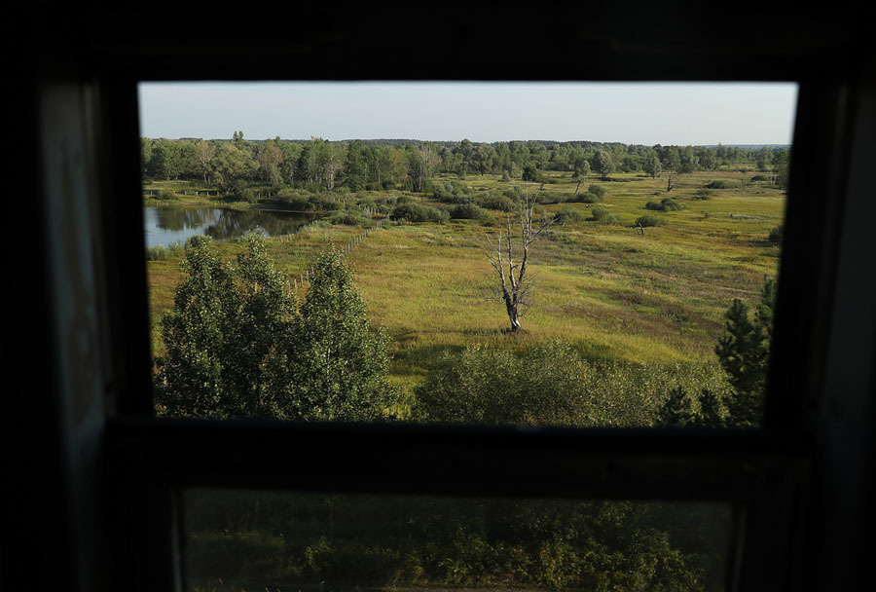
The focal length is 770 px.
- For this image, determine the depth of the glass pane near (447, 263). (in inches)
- Approximately 36.6 inches.
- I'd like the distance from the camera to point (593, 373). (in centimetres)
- Looks like 90.1 centimetres.
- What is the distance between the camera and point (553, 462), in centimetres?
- Its depth is about 23.5 centimetres.
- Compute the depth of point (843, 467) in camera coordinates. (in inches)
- Approximately 9.2 inches.
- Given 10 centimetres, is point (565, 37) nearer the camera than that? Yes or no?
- no
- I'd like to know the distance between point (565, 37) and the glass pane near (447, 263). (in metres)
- Around 0.699 metres, point to point.
